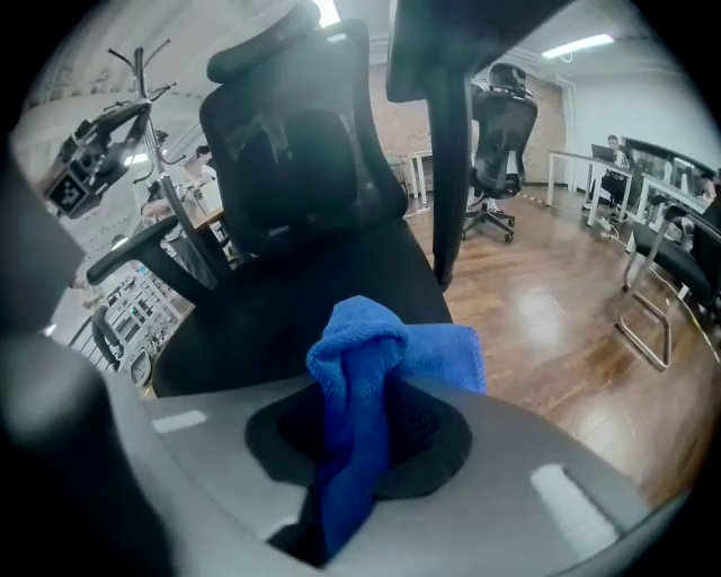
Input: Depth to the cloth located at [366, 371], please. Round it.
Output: 8 cm
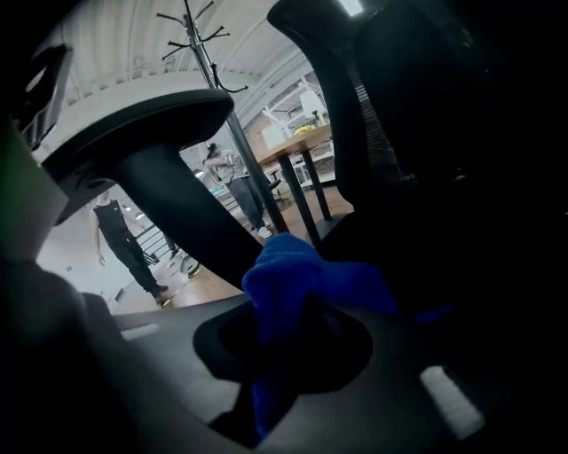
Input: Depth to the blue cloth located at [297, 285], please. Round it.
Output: 9 cm
